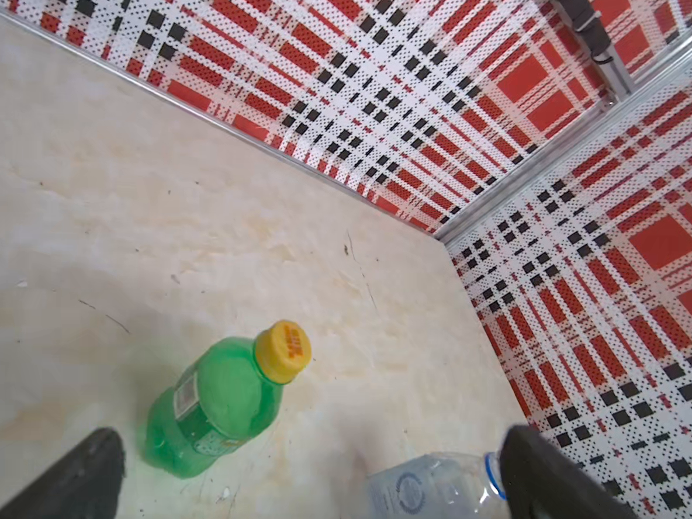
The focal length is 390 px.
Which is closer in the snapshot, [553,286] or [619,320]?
[619,320]

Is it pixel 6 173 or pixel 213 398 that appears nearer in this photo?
pixel 213 398

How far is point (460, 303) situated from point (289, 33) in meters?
0.577

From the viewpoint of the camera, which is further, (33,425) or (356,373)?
(356,373)

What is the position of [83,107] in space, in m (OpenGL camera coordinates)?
(-0.303, 0.164, -0.417)

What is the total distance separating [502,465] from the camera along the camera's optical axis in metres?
0.099

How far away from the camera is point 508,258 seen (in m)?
0.900

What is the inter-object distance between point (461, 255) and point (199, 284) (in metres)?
0.722

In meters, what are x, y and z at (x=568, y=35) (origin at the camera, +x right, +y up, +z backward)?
(0.364, 0.348, -0.660)

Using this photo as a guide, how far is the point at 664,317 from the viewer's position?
2.276 feet

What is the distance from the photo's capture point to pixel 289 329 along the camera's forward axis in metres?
0.231

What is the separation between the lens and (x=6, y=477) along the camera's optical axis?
0.756 feet

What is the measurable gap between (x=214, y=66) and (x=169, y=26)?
80mm

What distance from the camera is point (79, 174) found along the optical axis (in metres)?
0.371

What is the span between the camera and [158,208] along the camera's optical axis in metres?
0.419

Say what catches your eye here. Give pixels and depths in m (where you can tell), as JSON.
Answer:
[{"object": "yellow cap", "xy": [284, 350], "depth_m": 0.221}, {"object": "clear bottle", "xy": [428, 500]}, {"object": "green bottle", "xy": [217, 412], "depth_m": 0.233}]

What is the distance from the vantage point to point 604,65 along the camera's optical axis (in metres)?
0.695

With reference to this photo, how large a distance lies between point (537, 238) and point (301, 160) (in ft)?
1.680
